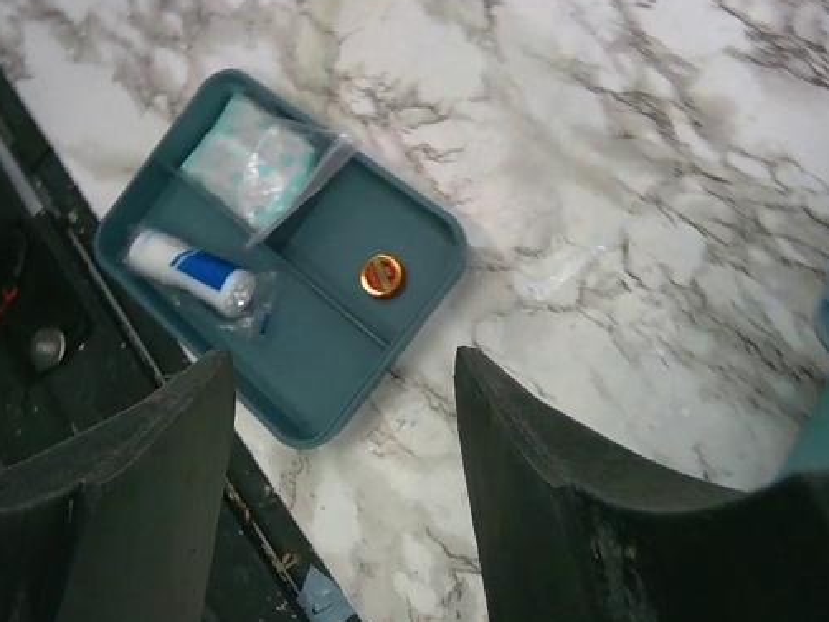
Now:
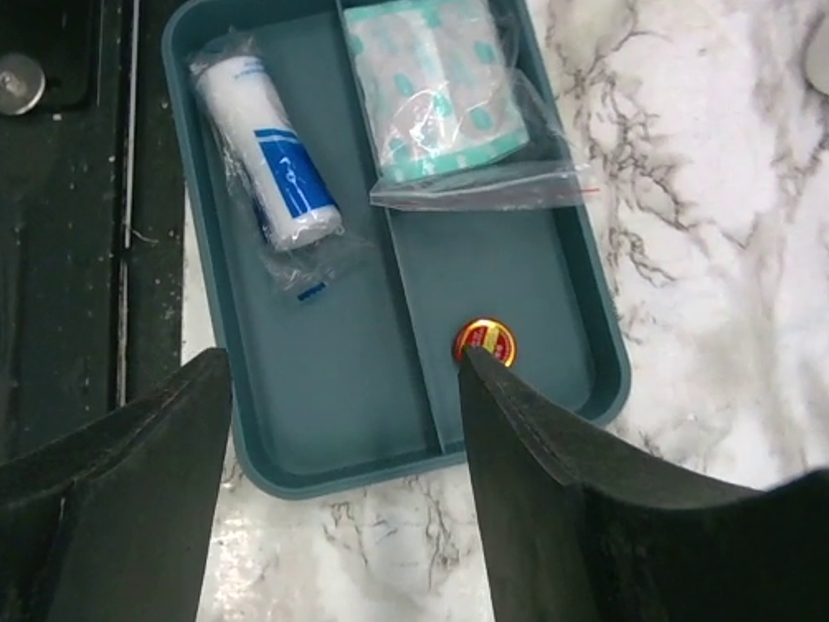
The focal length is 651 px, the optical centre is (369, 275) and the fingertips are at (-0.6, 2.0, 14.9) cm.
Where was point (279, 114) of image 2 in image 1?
[179, 245]
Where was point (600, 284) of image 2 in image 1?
[405, 190]
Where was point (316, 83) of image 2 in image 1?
[194, 215]
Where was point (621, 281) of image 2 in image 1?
[433, 175]
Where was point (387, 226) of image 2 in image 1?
[274, 254]
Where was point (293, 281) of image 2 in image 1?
[251, 326]
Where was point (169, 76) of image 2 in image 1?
[112, 274]
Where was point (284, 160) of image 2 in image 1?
[196, 266]
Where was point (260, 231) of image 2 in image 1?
[215, 314]
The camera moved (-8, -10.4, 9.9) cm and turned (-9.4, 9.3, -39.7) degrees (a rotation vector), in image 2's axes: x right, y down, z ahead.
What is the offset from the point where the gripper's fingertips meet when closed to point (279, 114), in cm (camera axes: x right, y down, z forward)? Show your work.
Same point in image 1: (179, 245)
Lens distortion: small
With the camera's turn undone = (179, 245) rotated by (9.4, -9.3, 39.7) degrees = (165, -25)
Parallax in y = -25 − 114 = -139 px
Pixels from centre = -25 − 275 = -300 px
Depth = (focal length × move down − pixels from centre × move ahead) ÷ parallax = (651 × (-10.4) − (-300) × 9.9) ÷ (-139) = (-6770.4 − (-2970)) ÷ (-139) = -3800.4 ÷ (-139) = 27.3 cm
Right of the camera = (x − centre x) × depth ÷ focal length = (279 − 369) × 27.3 ÷ 651 = -3.8 cm
Down from the camera = (y − centre y) × depth ÷ focal length = (114 − 275) × 27.3 ÷ 651 = -6.8 cm
Offset = (right, down, depth) − fingertips = (-3.8, -6.8, 27.3) − (-0.6, 2.0, 14.9) = (-3.2, -8.8, 12.4) cm
Would closing now pinch that exact spot? no
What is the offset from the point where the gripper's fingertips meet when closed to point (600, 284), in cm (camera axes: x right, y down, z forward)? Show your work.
Same point in image 1: (405, 190)
Lens distortion: small
With the camera's turn undone = (405, 190) rotated by (9.4, -9.3, 39.7) degrees = (391, 96)
Parallax in x = 391 − 600 = -209 px
Pixels from centre = 391 − 369 = 22 px
Depth = (focal length × move right − pixels from centre × move ahead) ÷ parallax = (651 × (-8) − 22 × 9.9) ÷ (-209) = (-5208 − 217.8) ÷ (-209) = -5425.8 ÷ (-209) = 26.0 cm
Right of the camera = (x − centre x) × depth ÷ focal length = (600 − 369) × 26.0 ÷ 651 = 9.2 cm
Down from the camera = (y − centre y) × depth ÷ focal length = (284 − 275) × 26.0 ÷ 651 = 0.4 cm
Offset = (right, down, depth) − fingertips = (9.2, 0.4, 26.0) − (-0.6, 2.0, 14.9) = (9.8, -1.6, 11.1) cm
Would closing now pinch that exact spot? no
